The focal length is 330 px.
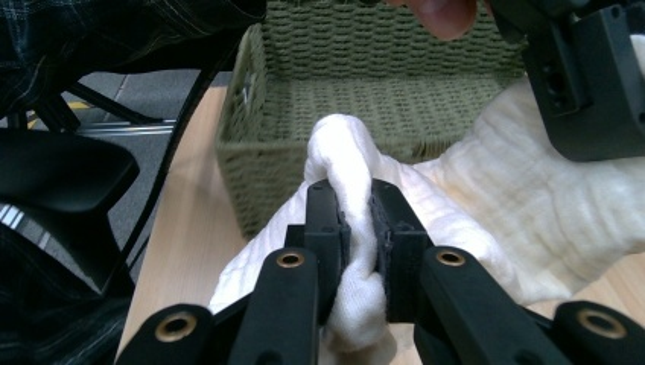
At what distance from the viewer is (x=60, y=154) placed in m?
0.347

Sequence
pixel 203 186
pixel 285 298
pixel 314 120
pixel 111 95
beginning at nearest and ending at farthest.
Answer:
1. pixel 285 298
2. pixel 203 186
3. pixel 314 120
4. pixel 111 95

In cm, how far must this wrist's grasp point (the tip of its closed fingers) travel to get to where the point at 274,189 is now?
15.5

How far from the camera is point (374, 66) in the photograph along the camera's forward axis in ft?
1.525

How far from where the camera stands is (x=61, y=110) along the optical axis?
128.1 cm

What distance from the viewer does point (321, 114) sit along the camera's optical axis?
429mm

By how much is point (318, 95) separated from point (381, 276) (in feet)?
1.320

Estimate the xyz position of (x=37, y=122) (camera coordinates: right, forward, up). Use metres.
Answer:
(-1.190, 1.373, 0.256)

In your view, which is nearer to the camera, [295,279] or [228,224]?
[295,279]

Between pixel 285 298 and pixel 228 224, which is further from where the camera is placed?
pixel 228 224

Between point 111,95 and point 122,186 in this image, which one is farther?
point 111,95

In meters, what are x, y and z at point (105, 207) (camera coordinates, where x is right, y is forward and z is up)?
(-0.208, 0.318, -0.023)

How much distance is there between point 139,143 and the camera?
52.36 inches

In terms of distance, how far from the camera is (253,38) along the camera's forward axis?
1.212 feet

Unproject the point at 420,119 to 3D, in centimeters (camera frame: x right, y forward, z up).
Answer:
(12.8, 42.4, 8.3)

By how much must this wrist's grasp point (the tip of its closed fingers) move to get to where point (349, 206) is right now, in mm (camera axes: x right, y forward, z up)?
(-1, -20, 2)

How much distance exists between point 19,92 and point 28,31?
0.060 m

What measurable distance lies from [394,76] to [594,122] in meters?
0.414

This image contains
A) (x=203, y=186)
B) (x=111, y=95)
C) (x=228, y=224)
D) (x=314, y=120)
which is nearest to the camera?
(x=228, y=224)

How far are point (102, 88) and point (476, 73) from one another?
65.55 inches

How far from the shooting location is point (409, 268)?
0.238ft

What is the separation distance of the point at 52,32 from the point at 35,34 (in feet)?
0.035

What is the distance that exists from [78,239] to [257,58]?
33.5 cm

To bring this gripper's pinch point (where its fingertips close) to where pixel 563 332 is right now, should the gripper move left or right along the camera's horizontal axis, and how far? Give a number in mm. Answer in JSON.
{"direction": "right", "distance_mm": 31}

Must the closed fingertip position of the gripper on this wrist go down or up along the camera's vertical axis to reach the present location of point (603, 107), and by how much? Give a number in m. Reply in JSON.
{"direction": "up", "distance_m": 0.029}

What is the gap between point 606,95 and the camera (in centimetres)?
9.5

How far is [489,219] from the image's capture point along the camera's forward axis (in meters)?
0.126
